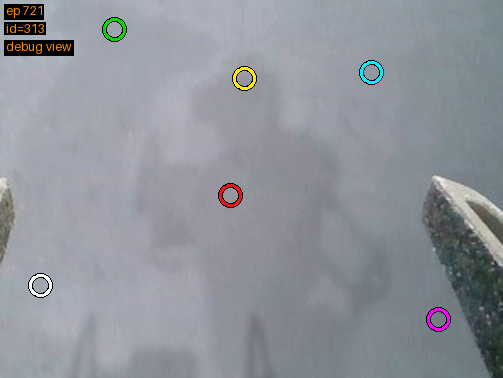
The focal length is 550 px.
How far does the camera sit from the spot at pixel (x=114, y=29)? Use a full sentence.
Seen from the camera, the spot at pixel (x=114, y=29) lies at a depth of 38.4 cm.
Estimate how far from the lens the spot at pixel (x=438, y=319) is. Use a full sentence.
Looking through the camera, the spot at pixel (x=438, y=319) is about 37.3 cm away.
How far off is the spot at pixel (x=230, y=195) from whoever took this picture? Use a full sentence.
The camera sees the spot at pixel (x=230, y=195) at a depth of 36.9 cm.
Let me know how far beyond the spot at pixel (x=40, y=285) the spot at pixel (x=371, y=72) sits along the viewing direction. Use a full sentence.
The spot at pixel (x=371, y=72) sits deeper in the scene than the spot at pixel (x=40, y=285), by 7.8 cm.
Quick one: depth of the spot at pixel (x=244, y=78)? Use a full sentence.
The spot at pixel (x=244, y=78) lies at roughly 39.1 cm from the camera.
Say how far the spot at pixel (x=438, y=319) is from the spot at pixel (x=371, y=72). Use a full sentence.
Going straight from the spot at pixel (x=438, y=319) to the spot at pixel (x=371, y=72) covers 17.5 cm.
